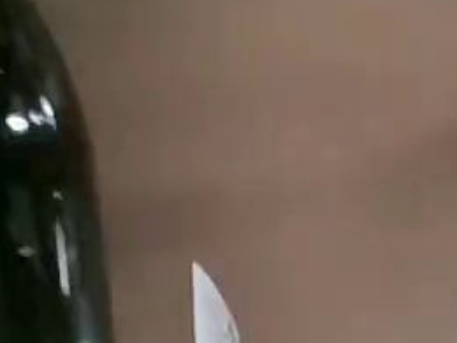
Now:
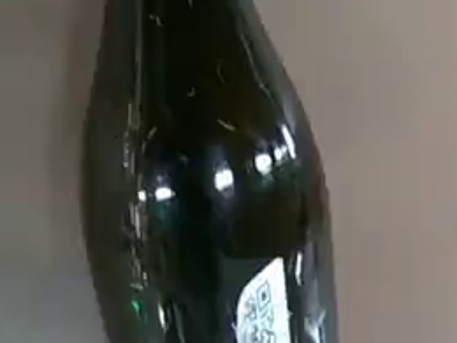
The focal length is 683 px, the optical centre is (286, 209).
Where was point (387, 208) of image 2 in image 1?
[187, 173]
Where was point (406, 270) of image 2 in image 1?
[210, 235]
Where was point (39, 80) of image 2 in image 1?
out of view
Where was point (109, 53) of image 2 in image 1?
out of view
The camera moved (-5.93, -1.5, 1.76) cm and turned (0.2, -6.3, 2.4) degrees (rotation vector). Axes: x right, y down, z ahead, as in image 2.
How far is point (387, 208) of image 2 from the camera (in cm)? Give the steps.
Match in image 1: (187, 173)
Lens distortion: small
Without the rotation = (187, 173) rotated by (-0.2, 6.3, -2.4) degrees = (261, 178)
Disparity in x = 261 - 387 = -126 px
Pixels from centre = 261 - 286 = -25 px
Depth = (focal length * move right - pixels from centre * move ahead) / disparity = (683 * (-5.93) - (-25) * 1.76) / (-126) = (-4050.19 - (-44)) / (-126) = -4006.19 / (-126) = 31.8 cm
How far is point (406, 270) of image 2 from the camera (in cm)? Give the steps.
Match in image 1: (210, 235)
Lens distortion: small
Without the rotation = (210, 235) rotated by (-0.2, 6.3, -2.4) degrees = (287, 239)
Disparity in x = 287 - 406 = -119 px
Pixels from centre = 287 - 286 = 1 px
Depth = (focal length * move right - pixels from centre * move ahead) / disparity = (683 * (-5.93) - 1 * 1.76) / (-119) = (-4050.19 - 1.76) / (-119) = -4051.95 / (-119) = 34.0 cm
